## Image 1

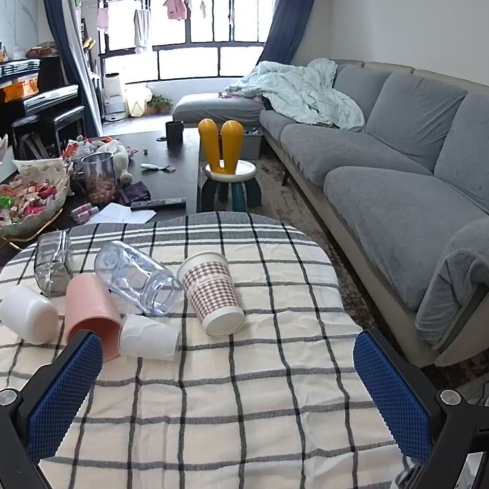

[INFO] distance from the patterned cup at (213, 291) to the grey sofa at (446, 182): 1.27 m
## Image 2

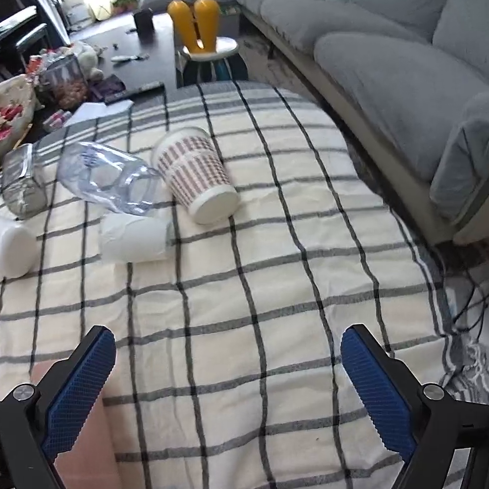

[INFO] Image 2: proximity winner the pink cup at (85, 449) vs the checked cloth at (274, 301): the pink cup
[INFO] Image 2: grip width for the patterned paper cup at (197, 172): 0.06 m
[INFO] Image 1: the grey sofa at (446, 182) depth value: 1.08 m
